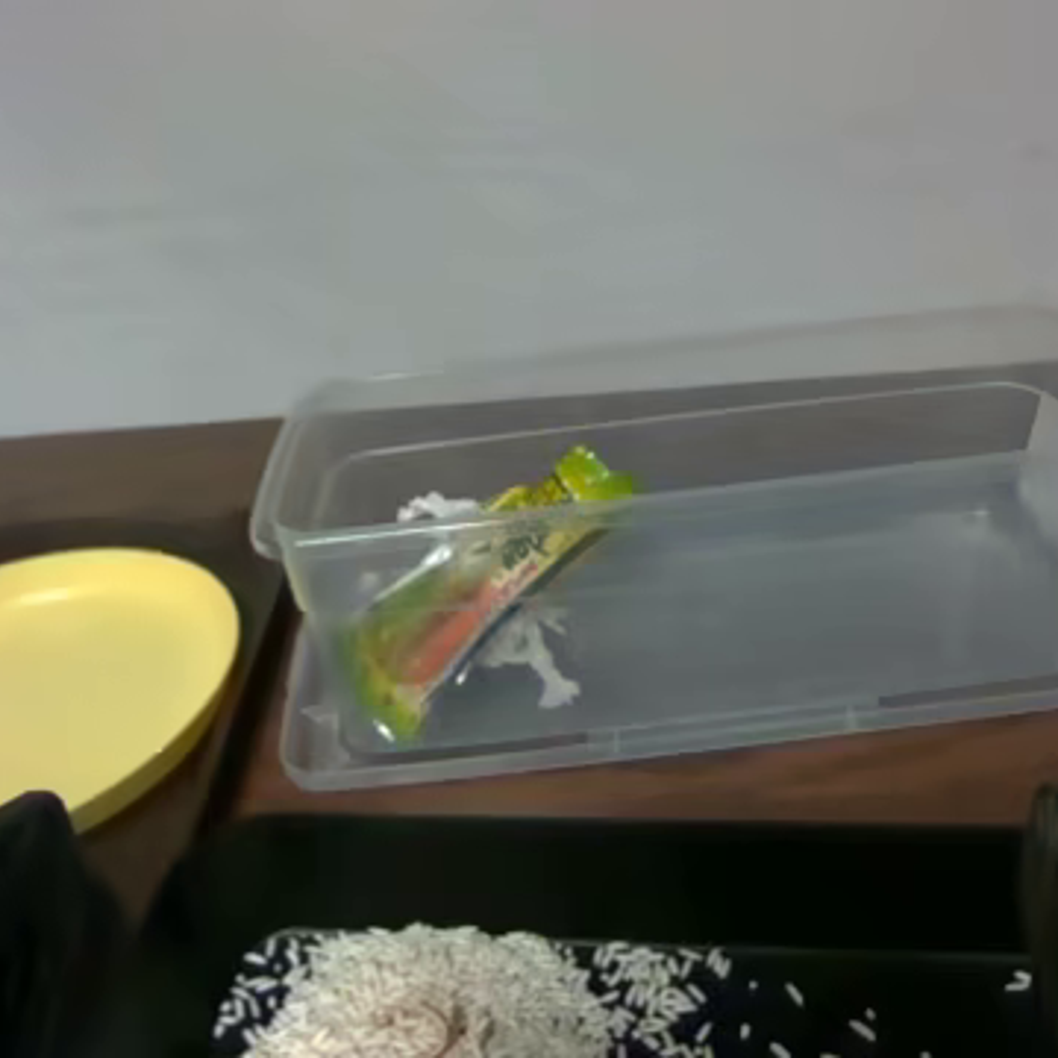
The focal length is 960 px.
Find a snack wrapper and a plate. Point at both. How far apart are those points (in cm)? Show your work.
Snack wrapper: pixel (430, 621), depth ≈ 33.6 cm
Plate: pixel (30, 680), depth ≈ 39.7 cm
Offset across the image ≈ 17.7 cm
Depth offset = 39.7 − 33.6 = 6.1 cm
Distance = √(offset across the image² + depth offset²) = √(17.7² + 6.1²) = 18.7 cm
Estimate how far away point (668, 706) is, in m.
0.349
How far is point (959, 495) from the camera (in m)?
0.372
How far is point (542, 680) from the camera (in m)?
0.362
